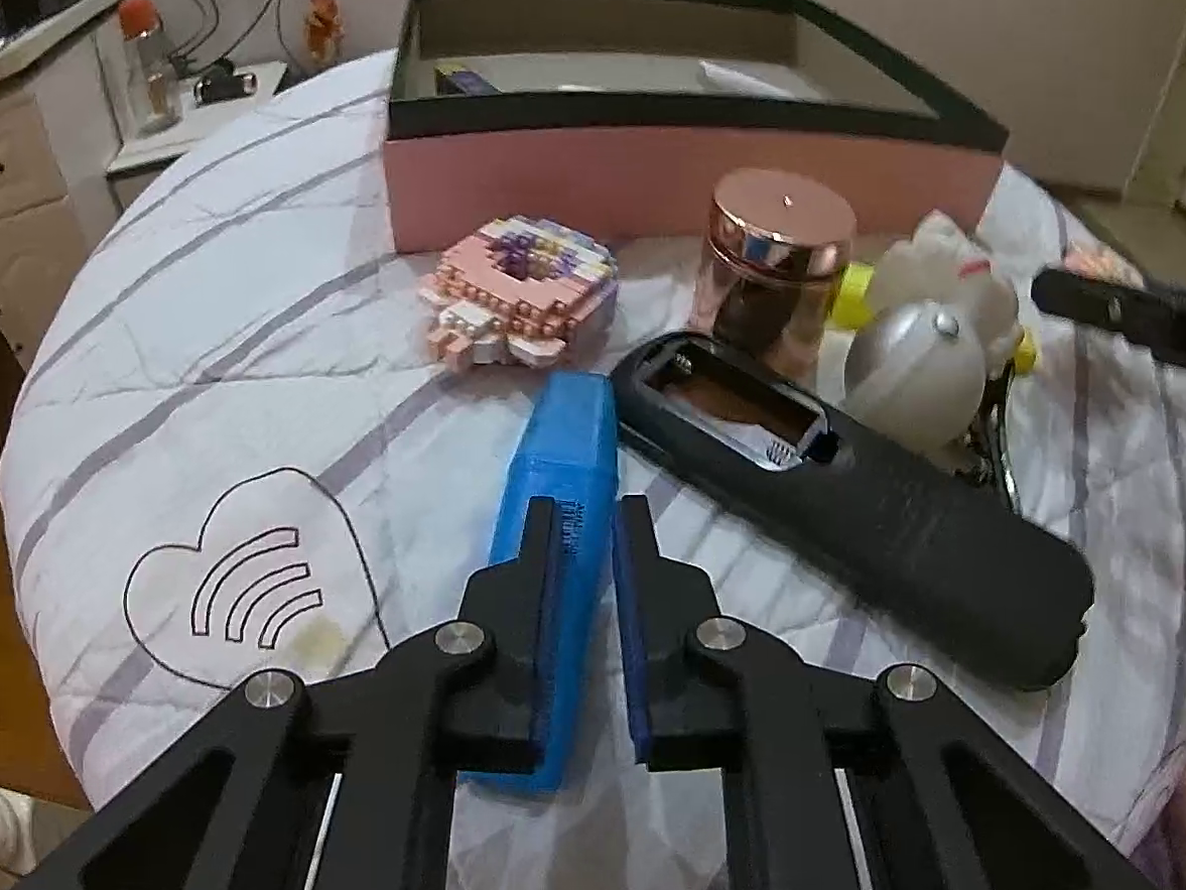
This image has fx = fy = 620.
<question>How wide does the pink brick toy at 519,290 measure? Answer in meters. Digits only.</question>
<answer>0.06</answer>
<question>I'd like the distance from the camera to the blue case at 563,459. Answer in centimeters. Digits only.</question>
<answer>14</answer>
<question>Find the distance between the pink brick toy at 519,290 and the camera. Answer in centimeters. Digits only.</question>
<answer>17</answer>
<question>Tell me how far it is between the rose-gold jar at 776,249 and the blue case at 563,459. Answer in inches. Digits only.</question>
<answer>3</answer>
